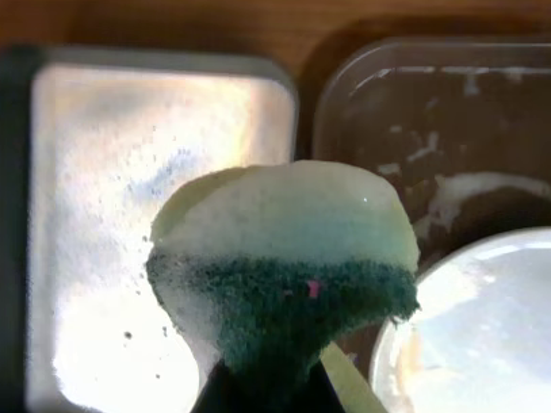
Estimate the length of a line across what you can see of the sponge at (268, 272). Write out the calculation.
Real span: about 4.7 cm
Edge pixels: (188, 335), (385, 181)
Span in pixels = sqrt((385 - 188)^2 + (335 - 181)^2) = 250 px
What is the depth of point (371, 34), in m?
0.25
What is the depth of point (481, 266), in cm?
24.9
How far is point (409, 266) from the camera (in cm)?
8.2
